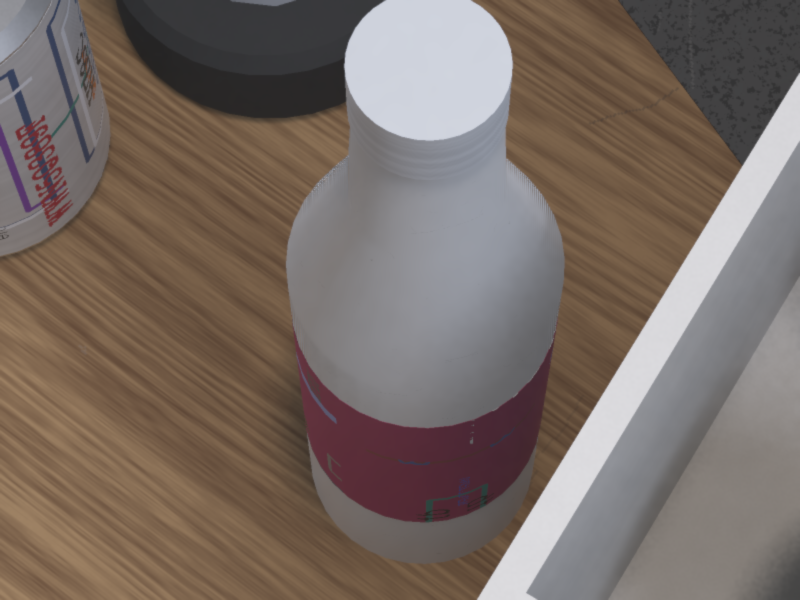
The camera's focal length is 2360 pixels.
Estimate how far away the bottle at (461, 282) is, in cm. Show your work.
Real size ~ 5.9 cm
Endpoints: (288, 282), (563, 282)
Apparent size = 563 - 288 = 275 px
Distance = focal length * real size / apparent size = 2360 * 5.9 / 275 = 50.6 cm
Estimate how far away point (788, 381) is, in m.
0.640
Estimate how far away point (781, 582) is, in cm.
61.9
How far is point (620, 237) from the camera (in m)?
0.659
